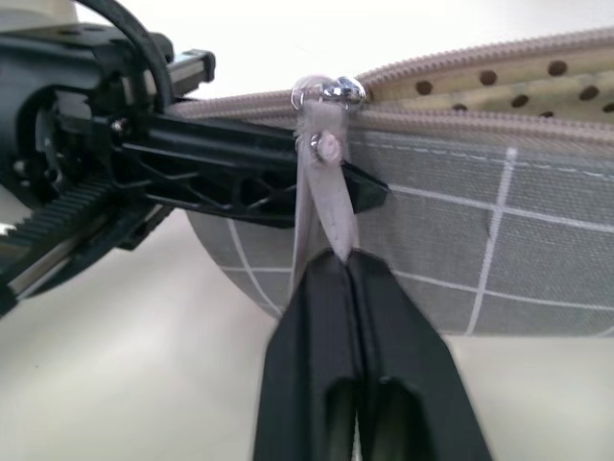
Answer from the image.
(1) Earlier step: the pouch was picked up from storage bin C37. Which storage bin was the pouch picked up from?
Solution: Bin C37
(2) I'm checking: pixel x=321, y=254 further than 49 millimetres from the camera?
Solution: yes
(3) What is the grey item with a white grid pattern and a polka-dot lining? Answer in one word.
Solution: Pouch
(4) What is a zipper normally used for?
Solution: Opening and closing fabric items
(5) What's the distance from my viewpoint to the metal slider at x=329, y=94?
Solution: 87 millimetres
(6) in the picture how much farther away pixel x=511, y=288 is than pixel x=349, y=333
Solution: 58 millimetres
(7) Distance from camera: which is greater, pixel x=20, y=172 or pixel x=274, y=344?
Solution: pixel x=20, y=172
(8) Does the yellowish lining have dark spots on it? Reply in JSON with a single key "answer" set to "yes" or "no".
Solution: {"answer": "yes"}
